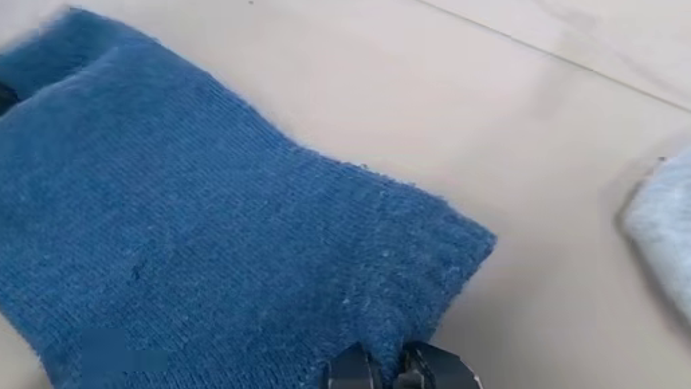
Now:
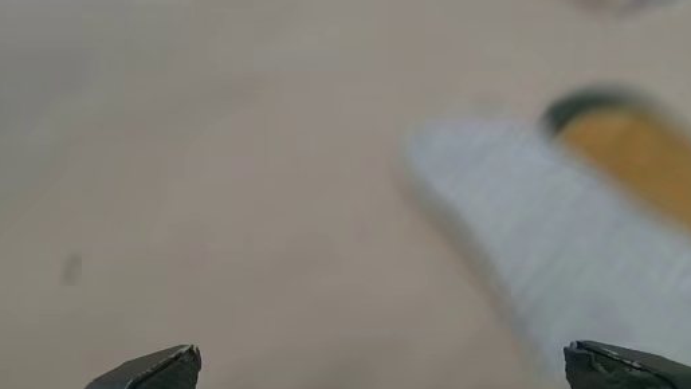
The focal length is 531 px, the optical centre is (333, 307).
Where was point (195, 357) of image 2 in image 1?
on the gripper
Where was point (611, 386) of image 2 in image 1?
on the gripper
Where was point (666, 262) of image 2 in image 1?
out of view
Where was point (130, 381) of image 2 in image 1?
on the gripper
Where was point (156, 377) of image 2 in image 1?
on the gripper
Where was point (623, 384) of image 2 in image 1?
on the gripper
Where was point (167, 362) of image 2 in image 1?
on the gripper
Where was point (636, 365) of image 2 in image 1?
on the gripper
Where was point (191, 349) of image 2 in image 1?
on the gripper
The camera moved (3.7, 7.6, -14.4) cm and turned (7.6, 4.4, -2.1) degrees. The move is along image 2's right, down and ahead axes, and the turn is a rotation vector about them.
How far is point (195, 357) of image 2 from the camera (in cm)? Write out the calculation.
Match in image 1: it moves with the camera, so can't triangulate
Estimated depth ≈ 10.3 cm
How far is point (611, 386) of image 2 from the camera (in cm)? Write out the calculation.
Match in image 1: it moves with the camera, so can't triangulate
Estimated depth ≈ 8.3 cm
